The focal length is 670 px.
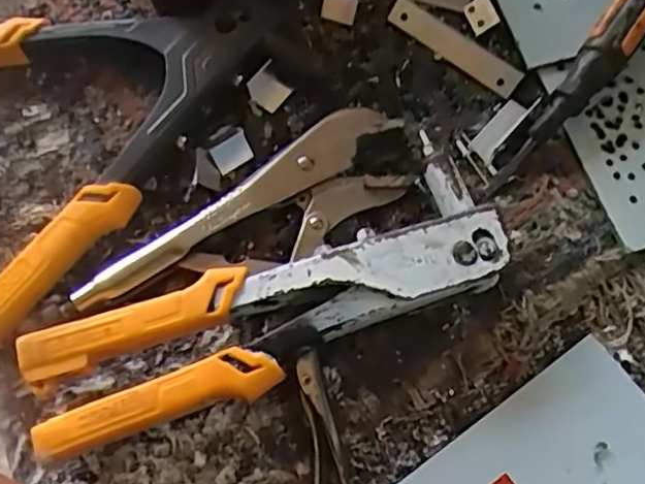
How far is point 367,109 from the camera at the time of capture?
1.309ft

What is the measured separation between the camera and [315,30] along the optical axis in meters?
0.430

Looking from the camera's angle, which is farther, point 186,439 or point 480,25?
point 480,25

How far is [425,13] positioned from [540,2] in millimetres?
74

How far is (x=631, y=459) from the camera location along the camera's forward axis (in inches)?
13.31

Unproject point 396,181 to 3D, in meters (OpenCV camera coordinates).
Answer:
(0.042, -0.034, 0.375)

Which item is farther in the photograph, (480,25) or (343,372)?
(480,25)

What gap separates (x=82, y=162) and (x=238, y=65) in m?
0.106

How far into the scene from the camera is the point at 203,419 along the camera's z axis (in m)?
0.336

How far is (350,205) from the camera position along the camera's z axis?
1.222ft

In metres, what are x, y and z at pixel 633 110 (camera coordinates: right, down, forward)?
(0.189, -0.080, 0.407)

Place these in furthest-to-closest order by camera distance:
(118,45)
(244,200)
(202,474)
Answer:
(118,45) > (244,200) > (202,474)

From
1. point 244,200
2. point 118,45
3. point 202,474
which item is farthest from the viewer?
point 118,45

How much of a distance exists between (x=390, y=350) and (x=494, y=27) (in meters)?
0.222

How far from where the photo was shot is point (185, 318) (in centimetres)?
32.0

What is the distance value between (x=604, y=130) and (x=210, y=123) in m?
0.235

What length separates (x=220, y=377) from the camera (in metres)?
0.311

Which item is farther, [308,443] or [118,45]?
[118,45]

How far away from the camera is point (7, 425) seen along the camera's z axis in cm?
33.8

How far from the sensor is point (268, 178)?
0.372 m

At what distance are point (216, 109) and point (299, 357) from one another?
0.500 feet

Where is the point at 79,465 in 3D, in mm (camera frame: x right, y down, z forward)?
(-116, 107, 322)

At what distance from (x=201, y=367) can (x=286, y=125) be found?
15.8 centimetres
